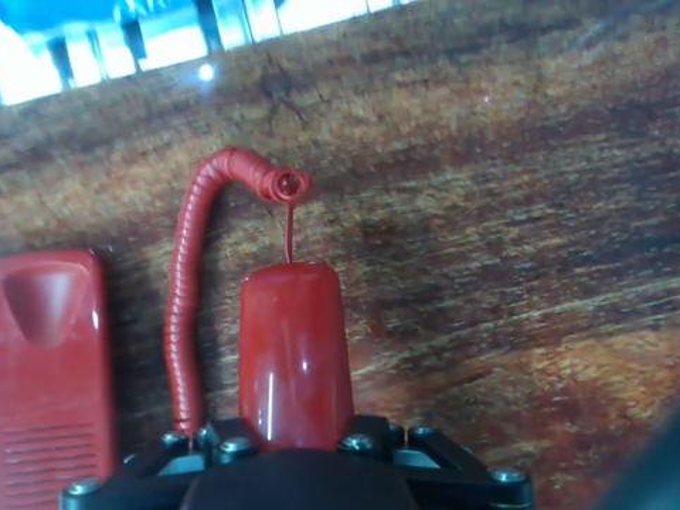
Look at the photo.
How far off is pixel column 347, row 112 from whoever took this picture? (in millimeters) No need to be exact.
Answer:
Its depth is about 336 mm.
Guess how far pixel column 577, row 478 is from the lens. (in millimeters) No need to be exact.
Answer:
Its depth is about 351 mm.
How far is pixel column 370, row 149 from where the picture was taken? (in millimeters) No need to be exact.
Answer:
The camera is 337 mm from pixel column 370, row 149.
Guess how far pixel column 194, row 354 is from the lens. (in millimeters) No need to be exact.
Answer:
336 mm from the camera.
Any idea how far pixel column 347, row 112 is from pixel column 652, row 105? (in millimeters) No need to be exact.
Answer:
Straight line: 159 mm.
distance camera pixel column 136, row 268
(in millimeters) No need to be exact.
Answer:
The depth is 335 mm.
